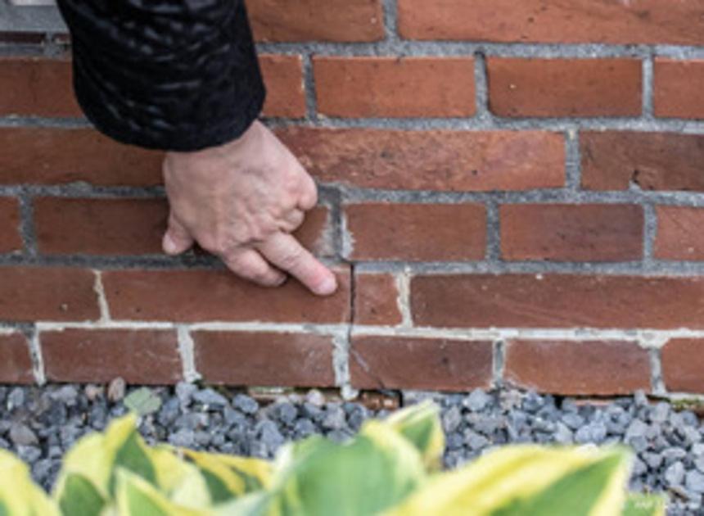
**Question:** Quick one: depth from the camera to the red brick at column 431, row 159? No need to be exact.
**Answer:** Approximately 1.15 m.

